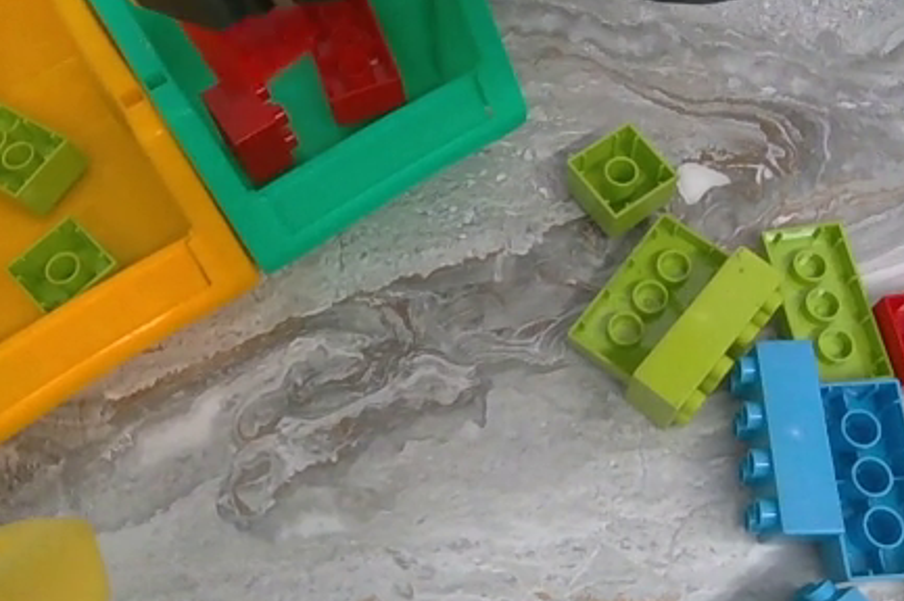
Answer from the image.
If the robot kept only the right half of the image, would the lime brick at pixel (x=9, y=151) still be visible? no
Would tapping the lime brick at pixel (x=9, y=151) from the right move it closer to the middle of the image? no
